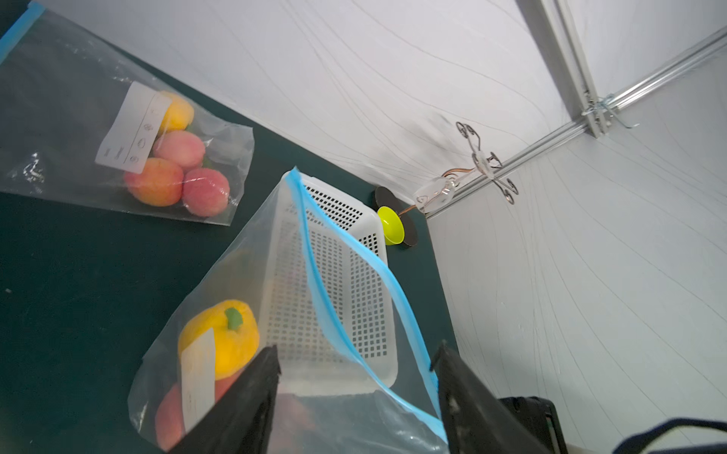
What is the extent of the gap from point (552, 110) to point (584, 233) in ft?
1.075

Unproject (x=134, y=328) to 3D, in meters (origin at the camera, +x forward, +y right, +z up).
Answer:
(0.327, -0.290, -0.131)

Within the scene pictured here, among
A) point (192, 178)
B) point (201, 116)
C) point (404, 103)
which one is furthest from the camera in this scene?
point (404, 103)

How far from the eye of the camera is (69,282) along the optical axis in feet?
1.004

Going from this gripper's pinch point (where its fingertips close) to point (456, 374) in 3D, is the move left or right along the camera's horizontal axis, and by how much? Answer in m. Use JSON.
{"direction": "right", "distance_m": 0.029}

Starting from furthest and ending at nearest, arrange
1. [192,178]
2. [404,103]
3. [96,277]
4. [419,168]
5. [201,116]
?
[419,168]
[404,103]
[201,116]
[192,178]
[96,277]

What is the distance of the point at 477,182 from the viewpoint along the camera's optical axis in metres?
0.953

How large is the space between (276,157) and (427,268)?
0.567 m

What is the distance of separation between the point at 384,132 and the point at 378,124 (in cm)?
3.4

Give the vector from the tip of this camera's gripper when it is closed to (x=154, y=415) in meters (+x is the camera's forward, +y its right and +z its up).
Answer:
(0.202, -0.240, -0.165)

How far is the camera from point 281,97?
0.600m

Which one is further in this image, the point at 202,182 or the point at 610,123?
the point at 610,123

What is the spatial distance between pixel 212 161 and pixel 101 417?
33.5 centimetres

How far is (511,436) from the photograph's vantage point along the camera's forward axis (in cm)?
5.8

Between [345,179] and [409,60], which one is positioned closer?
[409,60]

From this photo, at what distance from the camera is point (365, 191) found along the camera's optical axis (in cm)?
80.7

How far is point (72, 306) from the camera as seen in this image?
0.983 feet

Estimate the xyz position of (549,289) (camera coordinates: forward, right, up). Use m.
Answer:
(0.714, 0.534, -0.184)

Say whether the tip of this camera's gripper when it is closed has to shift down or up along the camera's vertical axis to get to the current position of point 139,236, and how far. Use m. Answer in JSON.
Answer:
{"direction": "up", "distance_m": 0.027}

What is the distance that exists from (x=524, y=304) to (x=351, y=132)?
687 mm

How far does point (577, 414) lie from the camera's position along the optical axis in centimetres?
60.6

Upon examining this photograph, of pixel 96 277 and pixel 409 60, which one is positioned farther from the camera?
pixel 409 60

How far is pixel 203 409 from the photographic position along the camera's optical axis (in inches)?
8.58

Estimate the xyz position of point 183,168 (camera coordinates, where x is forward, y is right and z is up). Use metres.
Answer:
(0.396, -0.273, 0.074)

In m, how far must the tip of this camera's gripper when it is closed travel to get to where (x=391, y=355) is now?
0.418

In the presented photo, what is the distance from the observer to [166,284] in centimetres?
36.8

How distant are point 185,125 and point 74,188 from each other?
0.538 feet
